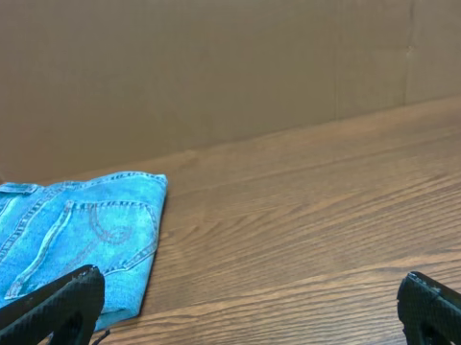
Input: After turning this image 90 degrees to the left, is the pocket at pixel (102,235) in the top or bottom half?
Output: bottom
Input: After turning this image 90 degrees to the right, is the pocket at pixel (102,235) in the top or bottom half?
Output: top
